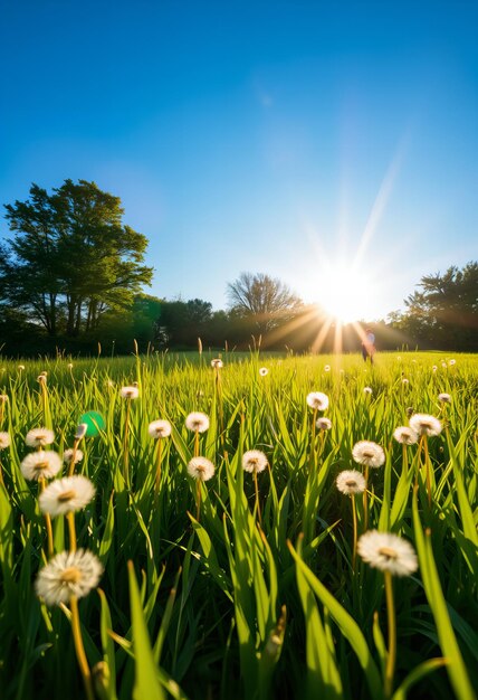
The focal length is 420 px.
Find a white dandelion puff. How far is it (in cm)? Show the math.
Position in the image: (68, 576)
Edge pixels: (36, 593), (98, 560)
Apparent size = sqrt((98 - 36)**2 + (593 - 560)**2) = 70 px
Actual size ~ 4.8 cm
Depth = focal length * actual size / apparent size = 420 * 4.8 / 70 = 28.8 cm
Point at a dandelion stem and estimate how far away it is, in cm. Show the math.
Position in the image: (391, 634)
Edge pixels: (389, 571), (390, 696)
Apparent size = sqrt((390 - 389)**2 + (696 - 571)**2) = 125 px
Actual size ~ 7.4 cm
Depth = focal length * actual size / apparent size = 420 * 7.4 / 125 = 24.9 cm
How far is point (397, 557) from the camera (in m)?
0.28
